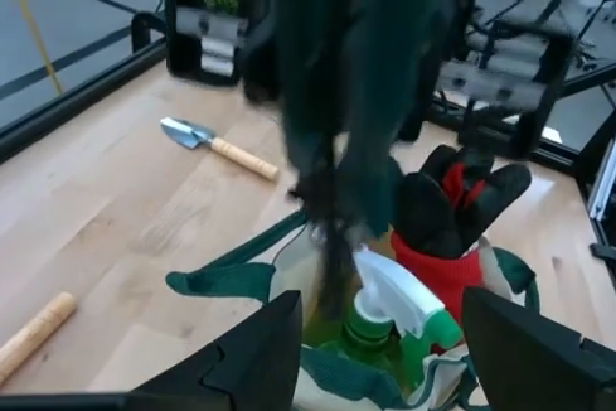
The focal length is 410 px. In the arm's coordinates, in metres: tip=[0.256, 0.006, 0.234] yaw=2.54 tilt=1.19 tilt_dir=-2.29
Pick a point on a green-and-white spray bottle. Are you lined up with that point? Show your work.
Green-and-white spray bottle: at (394, 309)
Going straight down, the gripper lands: below the picture
Gap right in the picture ≈ 0.048 m
Gap up in the picture ≈ 0.070 m
Picture right, in the arm's axes = (cos(yaw), sin(yaw)) = (cos(2.54), sin(2.54)) = (-0.824, 0.566)
Picture up, in the arm's axes = (-sin(yaw), cos(yaw)) = (-0.566, -0.824)
Move = gap right × picture right + gap up × picture up = 0.048 × (-0.824, 0.566) + 0.070 × (-0.566, -0.824) = (-0.079, -0.031) m
Goal = tip + move = (0.256, 0.006) + (-0.079, -0.031) = (0.177, -0.025) m
Distance to move = √((-0.079)² + (-0.031)²) = 0.085 m
Lined up (within 0.02 m)? 0.085 ≥ 0.02, so no
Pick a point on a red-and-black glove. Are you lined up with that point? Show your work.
Red-and-black glove: at (451, 216)
Going straight down, the gripper lands: below the picture
Gap right in the picture ≈ 0.082 m
Gap up in the picture ≈ 0.131 m
Picture right, in the arm's axes = (cos(yaw), sin(yaw)) = (cos(2.54), sin(2.54)) = (-0.824, 0.566)
Picture up, in the arm's axes = (-sin(yaw), cos(yaw)) = (-0.566, -0.824)
Move = gap right × picture right + gap up × picture up = 0.082 × (-0.824, 0.566) + 0.131 × (-0.566, -0.824) = (-0.142, -0.062) m
Goal = tip + move = (0.256, 0.006) + (-0.142, -0.062) = (0.114, -0.056) m
Distance to move = √((-0.142)² + (-0.062)²) = 0.155 m
Lined up (within 0.02 m)? 0.155 ≥ 0.02, so no
